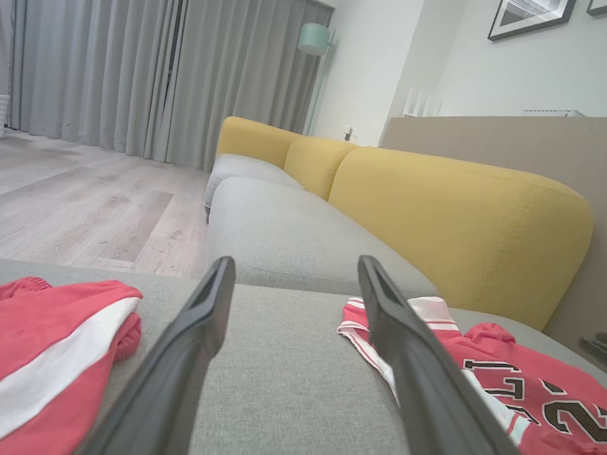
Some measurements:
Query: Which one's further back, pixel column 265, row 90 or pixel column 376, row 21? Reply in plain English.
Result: Out of pixel column 265, row 90 and pixel column 376, row 21, the one further from the camera is pixel column 265, row 90.
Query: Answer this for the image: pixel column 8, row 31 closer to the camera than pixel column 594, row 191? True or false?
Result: False
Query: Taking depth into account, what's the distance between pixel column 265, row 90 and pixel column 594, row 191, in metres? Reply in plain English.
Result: Measured point to point, pixel column 265, row 90 and pixel column 594, row 191 are 3.19 m apart.
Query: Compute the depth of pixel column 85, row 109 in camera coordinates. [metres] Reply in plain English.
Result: The distance from the camera to pixel column 85, row 109 is 3.01 m.
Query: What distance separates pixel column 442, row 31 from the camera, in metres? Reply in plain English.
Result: The z-distance from the camera to pixel column 442, row 31 is 1.85 m.
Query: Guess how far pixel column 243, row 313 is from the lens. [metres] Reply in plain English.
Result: Looking through the camera, pixel column 243, row 313 is about 0.37 m away.
